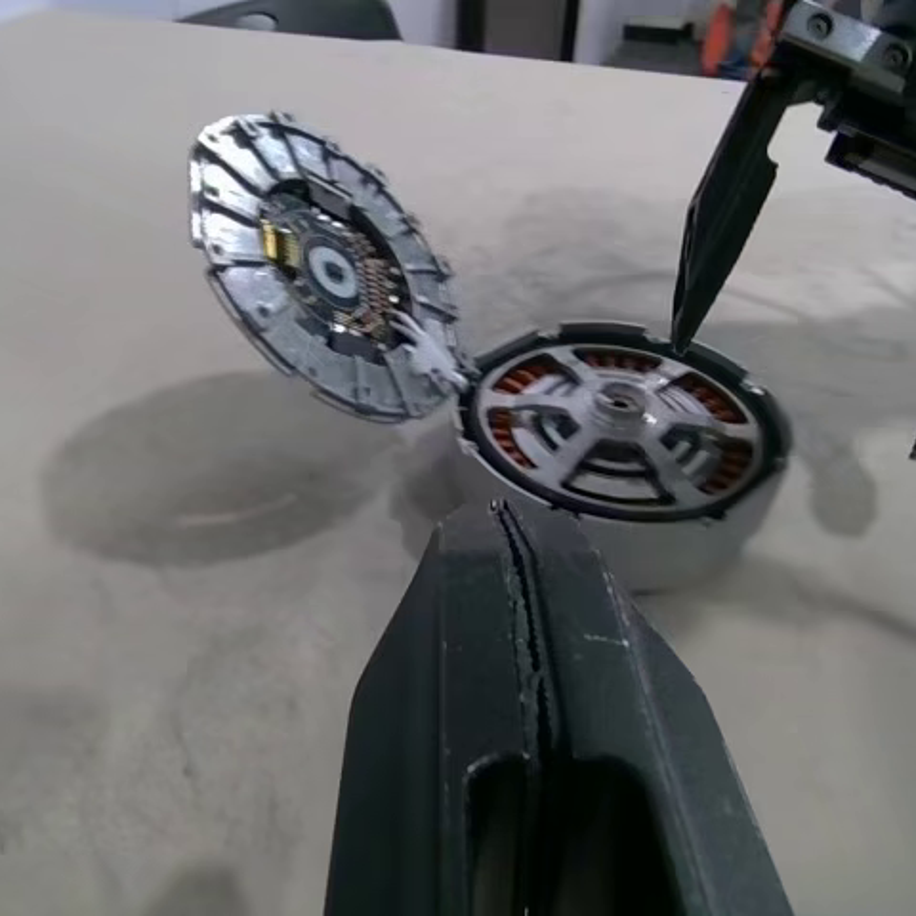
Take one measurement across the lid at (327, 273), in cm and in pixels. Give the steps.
True size ≈ 9.1 cm
Edge pixels: (216, 122), (428, 411)
Apparent size = sqrt((428 - 216)^2 + (411 - 122)^2) = 358 px
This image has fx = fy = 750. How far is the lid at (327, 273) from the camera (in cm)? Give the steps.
Depth = focal length * true size / apparent size = 750 * 9.1 / 358 = 19.1 cm
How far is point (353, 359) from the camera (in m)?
0.19
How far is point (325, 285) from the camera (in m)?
0.20
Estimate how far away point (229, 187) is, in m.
0.18
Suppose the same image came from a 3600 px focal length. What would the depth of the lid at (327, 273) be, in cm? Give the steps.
Depth = focal length * true size / apparent size = 3600 * 9.1 / 358 = 91.5 cm
